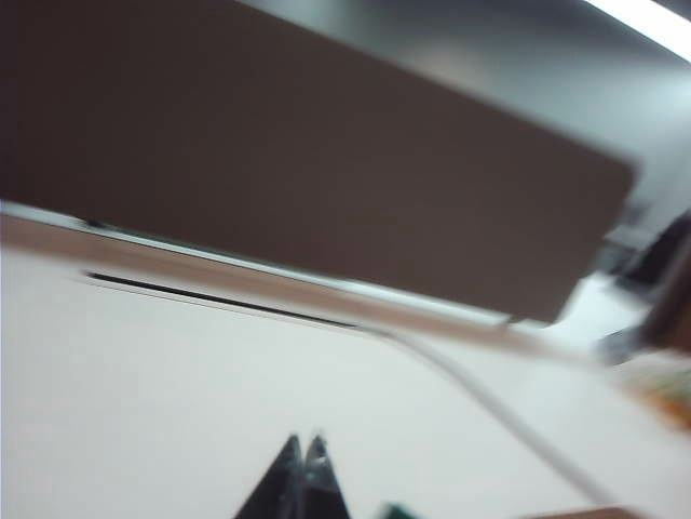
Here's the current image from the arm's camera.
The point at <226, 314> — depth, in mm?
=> 571 mm
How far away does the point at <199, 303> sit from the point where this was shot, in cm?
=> 57.1 cm
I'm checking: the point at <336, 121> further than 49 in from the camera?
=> nope
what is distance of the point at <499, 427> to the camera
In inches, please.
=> 22.4 in
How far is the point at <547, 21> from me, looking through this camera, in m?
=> 1.744 m
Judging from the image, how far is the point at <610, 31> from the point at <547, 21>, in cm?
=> 24.4 cm
